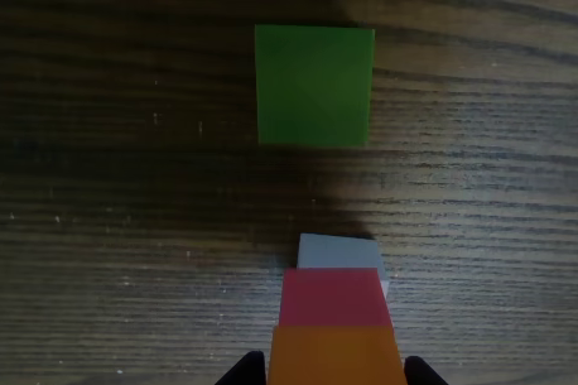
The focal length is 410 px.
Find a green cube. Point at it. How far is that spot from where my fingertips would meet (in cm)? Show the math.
Where the fingertips would meet: pixel (329, 379), depth ≈ 9.6 cm
Green cube: pixel (313, 58), depth ≈ 8.8 cm
Forward = object depth - fingertip depth = 8.8 - 9.6 = -0.8 cm
Right of the fingertips ≈ -0.3 cm
Down from the fingertips ≈ -7.2 cm
Total distance = √(forward² + right² + down²) = √((-0.8)² + (-0.3)² + (-7.2)²) = 7.3 cm
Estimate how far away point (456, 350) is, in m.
0.160
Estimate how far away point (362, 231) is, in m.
0.136
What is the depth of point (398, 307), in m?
0.150
